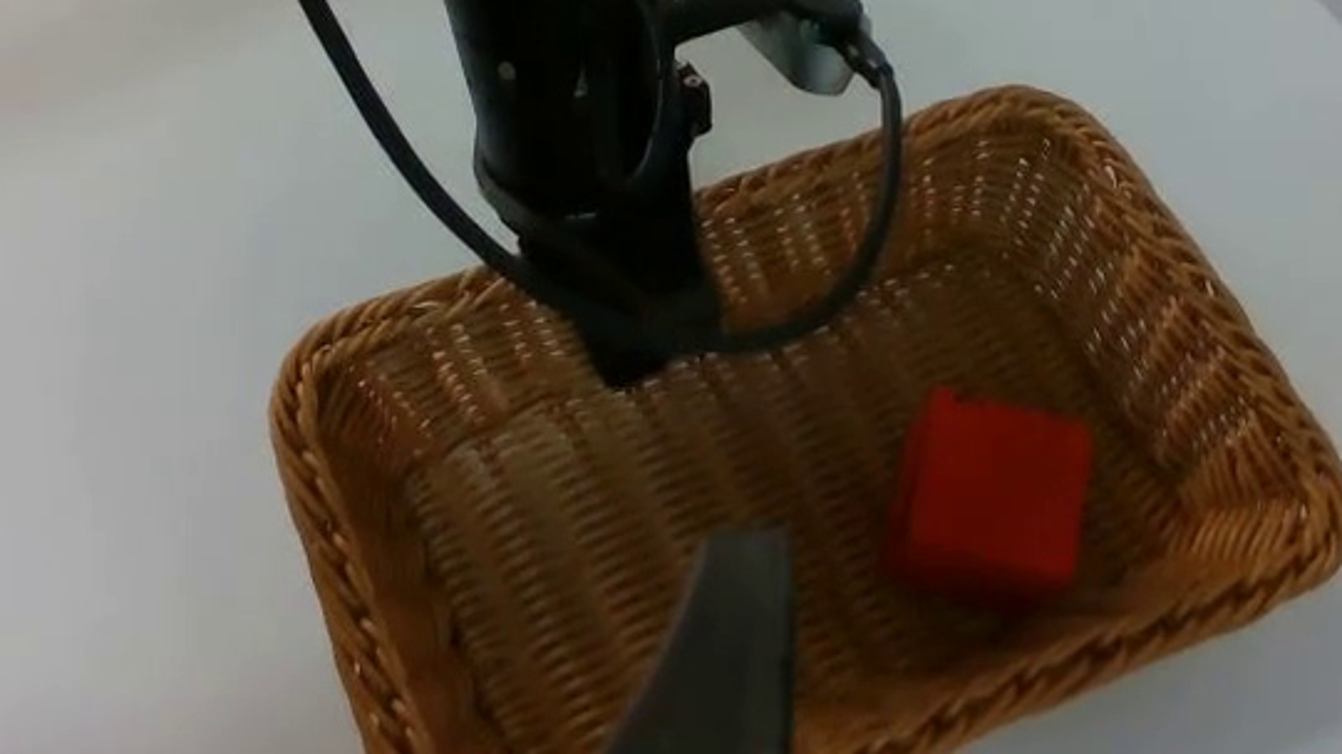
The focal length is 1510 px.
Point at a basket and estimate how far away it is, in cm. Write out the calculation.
Position in the image: (502, 514)
Endpoints: (334, 640), (1248, 325)
Size in pixels = √((1248 - 334)² + (640 - 325)²) = 967 px
Real size ≈ 29.7 cm
Distance from the camera = focal length × real size / size in pixels = 1510 × 29.7 / 967 = 46.4 cm
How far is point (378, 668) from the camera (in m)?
0.418
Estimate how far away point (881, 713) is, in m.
0.442
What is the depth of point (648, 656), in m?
0.477
